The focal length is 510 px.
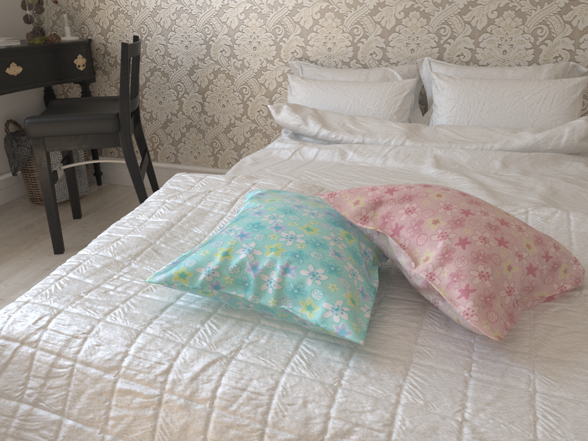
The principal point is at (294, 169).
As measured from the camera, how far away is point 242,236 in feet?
2.80

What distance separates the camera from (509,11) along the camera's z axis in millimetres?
2030

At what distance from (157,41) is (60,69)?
19.0 inches

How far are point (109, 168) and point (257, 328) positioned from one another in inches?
93.1

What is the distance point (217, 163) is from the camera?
269cm

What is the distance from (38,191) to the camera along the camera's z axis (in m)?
2.63

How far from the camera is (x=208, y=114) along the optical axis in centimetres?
262

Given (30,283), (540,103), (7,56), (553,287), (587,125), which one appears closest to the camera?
(553,287)

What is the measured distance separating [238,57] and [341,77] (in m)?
0.59

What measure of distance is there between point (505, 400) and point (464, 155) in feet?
3.46

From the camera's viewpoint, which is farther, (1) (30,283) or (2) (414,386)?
(1) (30,283)

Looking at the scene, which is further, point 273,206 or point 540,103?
point 540,103

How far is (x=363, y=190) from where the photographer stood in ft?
2.98

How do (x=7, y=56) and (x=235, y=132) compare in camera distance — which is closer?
(x=7, y=56)

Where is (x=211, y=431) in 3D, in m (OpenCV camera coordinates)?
(-0.11, 0.36, 0.69)

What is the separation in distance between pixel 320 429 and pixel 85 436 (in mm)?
366

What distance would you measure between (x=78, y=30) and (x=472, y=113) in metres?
2.08

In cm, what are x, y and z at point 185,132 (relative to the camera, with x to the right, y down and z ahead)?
(-58, -19, 270)

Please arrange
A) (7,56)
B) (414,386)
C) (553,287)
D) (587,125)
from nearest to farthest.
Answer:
(414,386) < (553,287) < (587,125) < (7,56)

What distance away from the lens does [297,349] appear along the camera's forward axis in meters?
0.76

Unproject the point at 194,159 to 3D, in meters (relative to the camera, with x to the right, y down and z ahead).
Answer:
(-0.54, -0.05, 2.73)

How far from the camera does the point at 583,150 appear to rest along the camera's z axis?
5.30 feet

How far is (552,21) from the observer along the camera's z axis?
199cm
